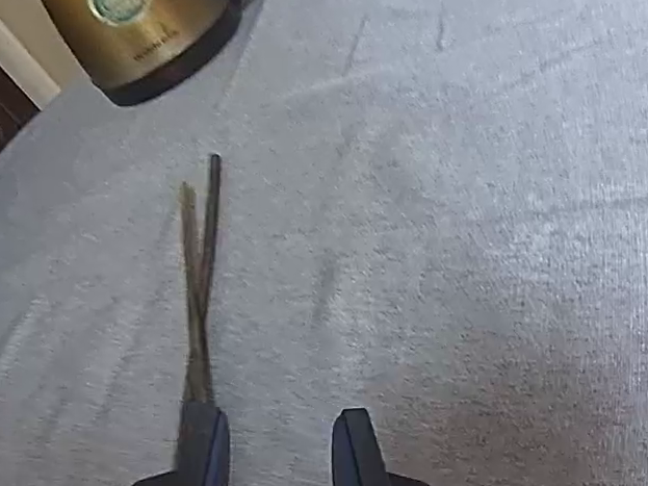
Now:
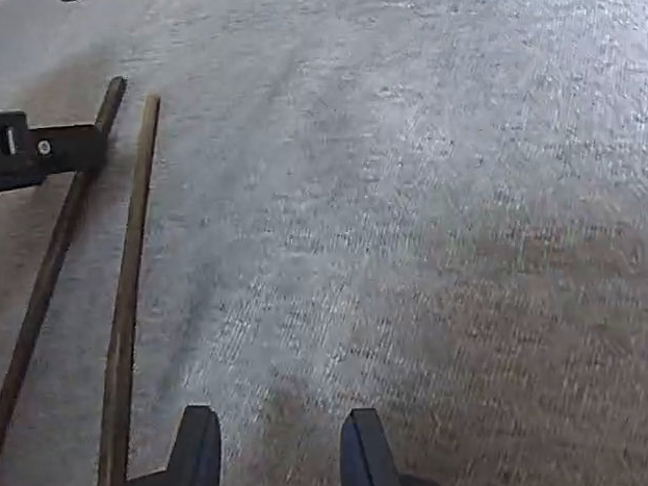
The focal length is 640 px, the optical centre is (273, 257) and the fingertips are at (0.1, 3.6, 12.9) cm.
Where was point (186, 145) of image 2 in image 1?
[280, 198]
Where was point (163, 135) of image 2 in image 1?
[259, 192]
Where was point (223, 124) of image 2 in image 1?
[308, 177]
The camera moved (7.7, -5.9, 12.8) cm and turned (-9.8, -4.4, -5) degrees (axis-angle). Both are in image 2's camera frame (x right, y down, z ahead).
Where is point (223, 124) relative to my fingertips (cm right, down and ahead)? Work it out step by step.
In image 1: (308, 177)
Lens distortion: small
With the camera's turn undone = (308, 177) rotated by (9.8, 4.4, 5) degrees = (372, 67)
Disparity in x = 372 − 223 = 149 px
Pixels from centre = 372 − 273 = 99 px
Depth = (focal length × move right − pixels from centre × move ahead) ÷ disparity = (640 × 7.7 − 99 × 12.8) ÷ 149 = (4928 − 1267.2) ÷ 149 = 3660.8 ÷ 149 = 24.6 cm
Right of the camera = (x − centre x) × depth ÷ focal length = (223 − 273) × 24.6 ÷ 640 = -1.9 cm
Down from the camera = (y − centre y) × depth ÷ focal length = (124 − 257) × 24.6 ÷ 640 = -5.1 cm
Offset = (right, down, depth) − fingertips = (-1.9, -5.1, 24.6) − (0.1, 3.6, 12.9) = (-2.0, -8.7, 11.7) cm
Between the fingers? no
